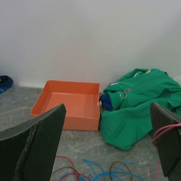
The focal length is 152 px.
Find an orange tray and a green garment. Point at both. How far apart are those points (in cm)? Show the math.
Orange tray: at (70, 103), depth ≈ 55.4 cm
Green garment: at (142, 103), depth ≈ 44.1 cm
Gap in the image plane ≈ 24.0 cm
Depth gap = 55.4 - 44.1 = 11.3 cm
Total distance = sqrt(gap in the image plane^2 + depth gap^2) = sqrt(24.0^2 + 11.3^2) = 26.5 cm
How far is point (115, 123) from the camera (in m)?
0.42
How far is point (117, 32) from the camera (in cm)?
52.9
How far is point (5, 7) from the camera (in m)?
0.48
